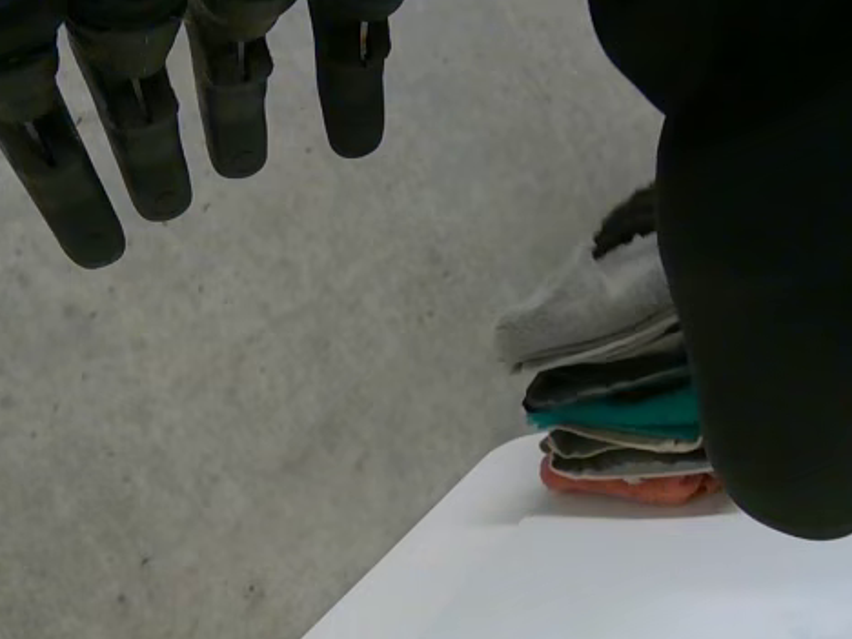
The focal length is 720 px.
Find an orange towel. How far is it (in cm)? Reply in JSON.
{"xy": [683, 488], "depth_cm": 58.6}
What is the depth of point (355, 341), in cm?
88.1
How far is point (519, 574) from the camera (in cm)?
64.1
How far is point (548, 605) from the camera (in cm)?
57.1
